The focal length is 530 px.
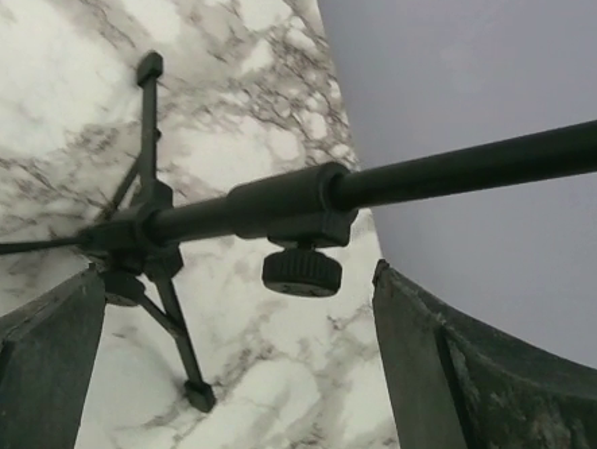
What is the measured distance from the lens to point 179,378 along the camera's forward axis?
0.288 metres

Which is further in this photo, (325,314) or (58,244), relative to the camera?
(325,314)

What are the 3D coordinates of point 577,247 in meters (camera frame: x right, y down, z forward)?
(0.207, 0.017, 0.407)

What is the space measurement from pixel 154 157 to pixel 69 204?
0.155 ft

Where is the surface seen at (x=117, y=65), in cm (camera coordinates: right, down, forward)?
(-9.8, -8.7, 27.9)

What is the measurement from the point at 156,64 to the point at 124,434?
19.7 centimetres

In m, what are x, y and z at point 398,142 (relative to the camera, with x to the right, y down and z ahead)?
(0.085, -0.071, 0.463)

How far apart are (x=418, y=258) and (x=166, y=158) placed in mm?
268

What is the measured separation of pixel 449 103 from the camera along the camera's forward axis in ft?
1.411

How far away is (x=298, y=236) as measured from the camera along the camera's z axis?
0.148 meters

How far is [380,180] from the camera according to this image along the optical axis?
13.8 centimetres

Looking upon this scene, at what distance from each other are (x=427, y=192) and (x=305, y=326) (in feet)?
0.832

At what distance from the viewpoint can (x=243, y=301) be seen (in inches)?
13.00

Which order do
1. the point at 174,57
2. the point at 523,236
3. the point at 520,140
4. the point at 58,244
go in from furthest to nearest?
the point at 523,236 > the point at 174,57 > the point at 58,244 > the point at 520,140

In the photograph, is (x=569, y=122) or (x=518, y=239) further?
(x=518, y=239)

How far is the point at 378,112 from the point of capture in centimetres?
46.5

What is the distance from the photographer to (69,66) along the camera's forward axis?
25.8 cm

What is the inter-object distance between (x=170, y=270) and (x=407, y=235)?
305 mm

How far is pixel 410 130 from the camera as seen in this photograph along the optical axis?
1.490ft

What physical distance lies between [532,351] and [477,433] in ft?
0.092

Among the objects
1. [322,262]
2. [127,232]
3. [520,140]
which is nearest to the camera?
[520,140]

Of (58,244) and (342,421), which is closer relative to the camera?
(58,244)

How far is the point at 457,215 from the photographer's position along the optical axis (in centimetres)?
45.2
